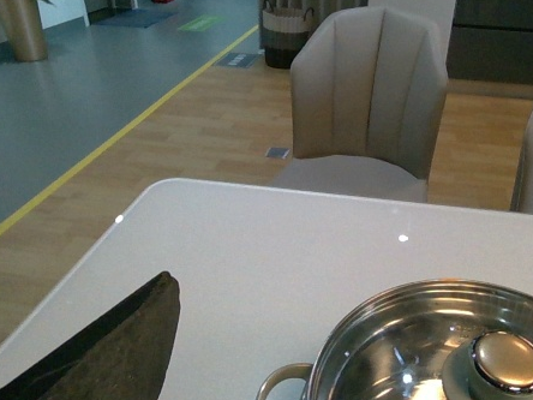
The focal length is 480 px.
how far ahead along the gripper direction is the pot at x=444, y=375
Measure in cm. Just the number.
13.1
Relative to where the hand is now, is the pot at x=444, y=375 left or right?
right
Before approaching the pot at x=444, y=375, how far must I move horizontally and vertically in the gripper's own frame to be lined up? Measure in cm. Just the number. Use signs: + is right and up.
(6.5, -18.8)
